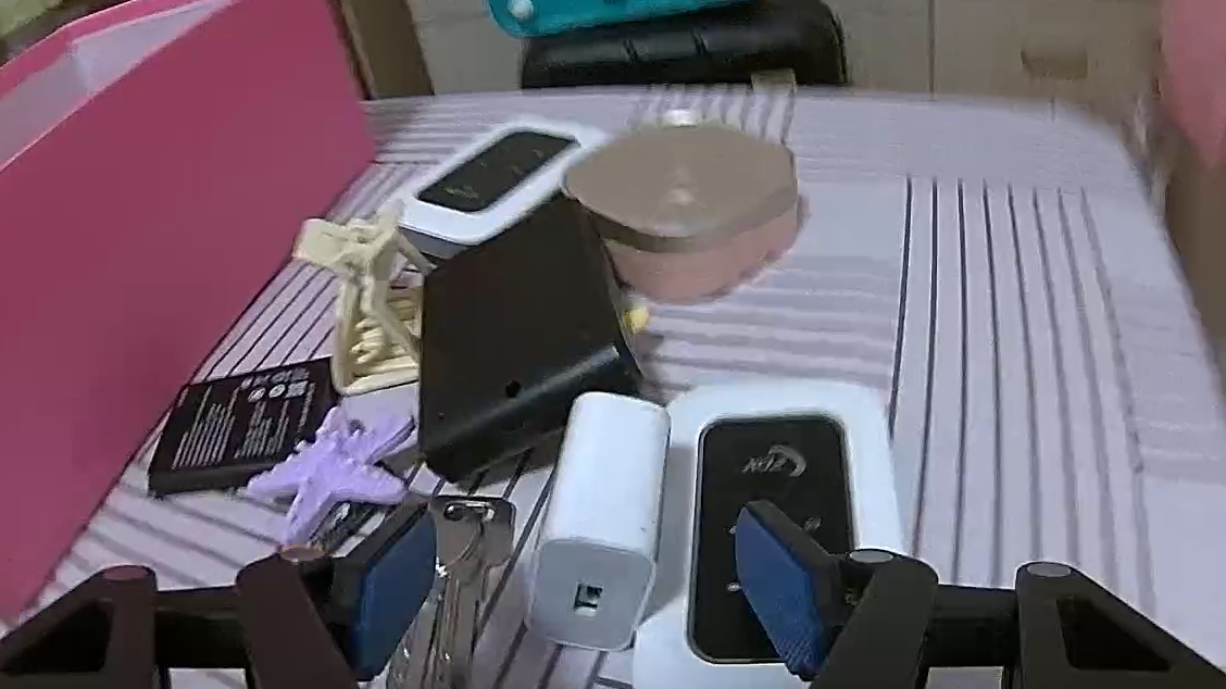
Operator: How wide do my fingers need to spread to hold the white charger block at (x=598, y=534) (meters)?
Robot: 0.023 m
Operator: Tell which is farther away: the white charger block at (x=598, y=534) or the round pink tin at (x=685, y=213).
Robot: the round pink tin
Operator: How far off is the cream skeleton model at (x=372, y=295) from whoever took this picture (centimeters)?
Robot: 25.8 cm
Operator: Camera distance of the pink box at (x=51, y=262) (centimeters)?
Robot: 22.0 cm
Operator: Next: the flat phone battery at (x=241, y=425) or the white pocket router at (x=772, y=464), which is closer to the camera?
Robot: the white pocket router
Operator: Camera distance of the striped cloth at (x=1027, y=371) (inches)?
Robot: 8.6 in
